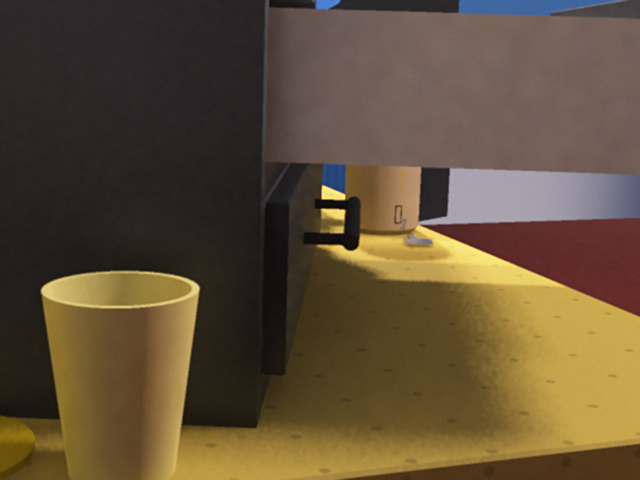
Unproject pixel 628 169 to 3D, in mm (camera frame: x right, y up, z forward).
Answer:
(150, 34, 502)

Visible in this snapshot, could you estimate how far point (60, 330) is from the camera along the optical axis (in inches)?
16.38

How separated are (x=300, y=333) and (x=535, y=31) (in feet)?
0.878

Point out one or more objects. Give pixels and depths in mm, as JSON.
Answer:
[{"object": "key", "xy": [417, 242], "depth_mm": 976}]

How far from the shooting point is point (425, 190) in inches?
231.85

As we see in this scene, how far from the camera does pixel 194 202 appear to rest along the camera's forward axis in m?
0.485

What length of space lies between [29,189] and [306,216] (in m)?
0.230

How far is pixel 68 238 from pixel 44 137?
0.160ft

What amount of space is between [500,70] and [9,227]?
247 mm

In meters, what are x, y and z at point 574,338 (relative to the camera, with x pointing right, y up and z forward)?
(0.168, -0.065, 0.680)

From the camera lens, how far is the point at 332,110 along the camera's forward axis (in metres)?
0.503

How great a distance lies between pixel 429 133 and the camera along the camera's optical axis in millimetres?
503

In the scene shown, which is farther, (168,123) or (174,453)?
(168,123)

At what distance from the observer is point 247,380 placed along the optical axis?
0.500m

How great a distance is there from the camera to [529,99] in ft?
1.632

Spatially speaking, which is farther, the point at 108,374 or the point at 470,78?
the point at 470,78

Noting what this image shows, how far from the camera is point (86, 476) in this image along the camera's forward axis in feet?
1.415

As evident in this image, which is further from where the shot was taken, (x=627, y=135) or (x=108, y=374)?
(x=627, y=135)
